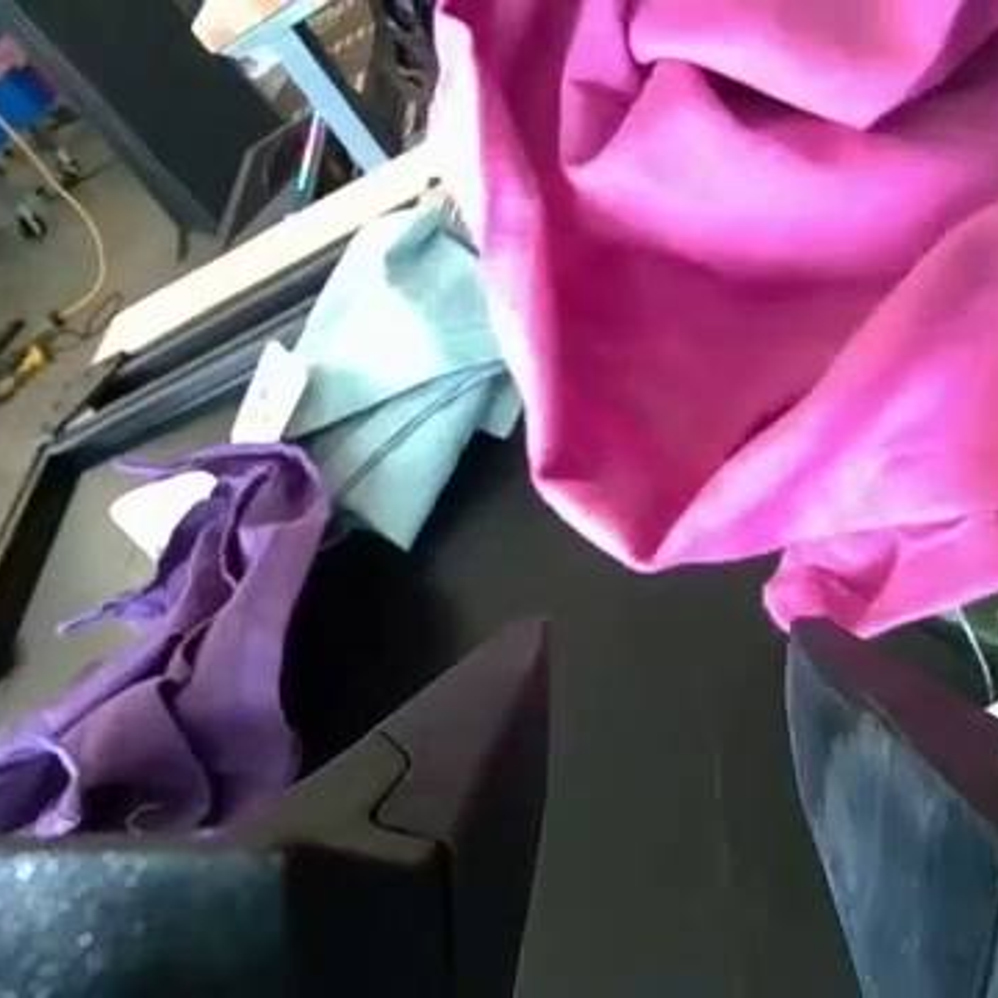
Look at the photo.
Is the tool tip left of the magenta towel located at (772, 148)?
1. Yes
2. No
1
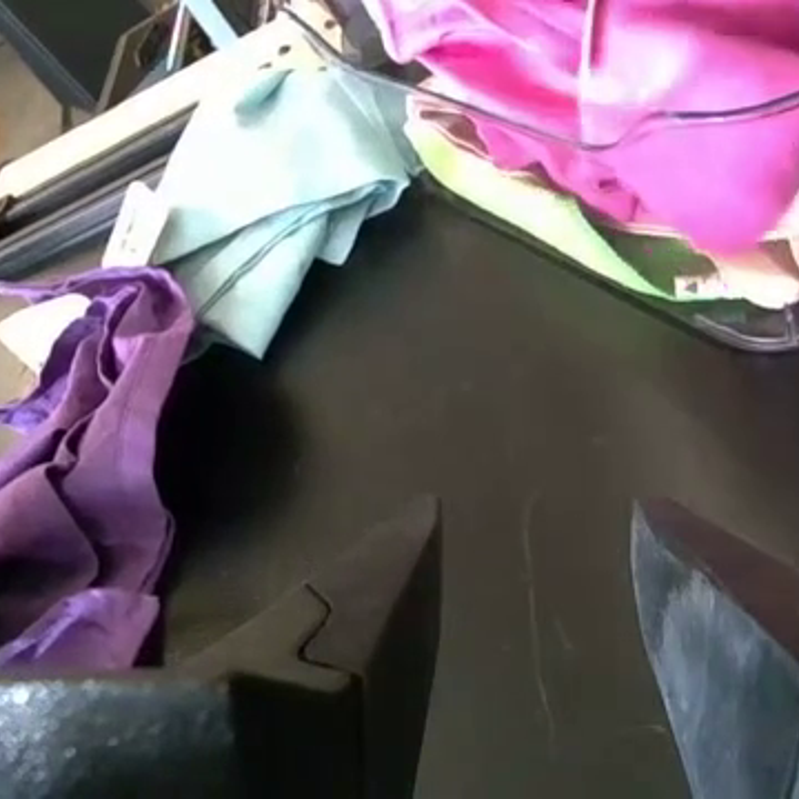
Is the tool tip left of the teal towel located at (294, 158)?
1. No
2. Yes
1
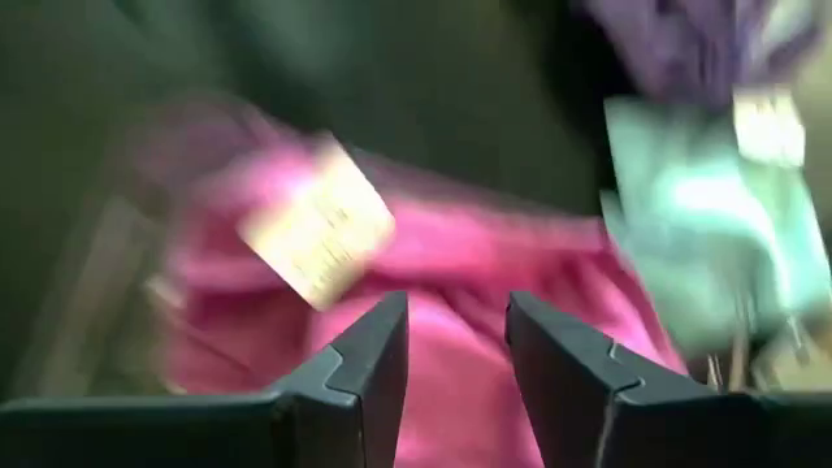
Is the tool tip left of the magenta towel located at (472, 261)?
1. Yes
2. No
1
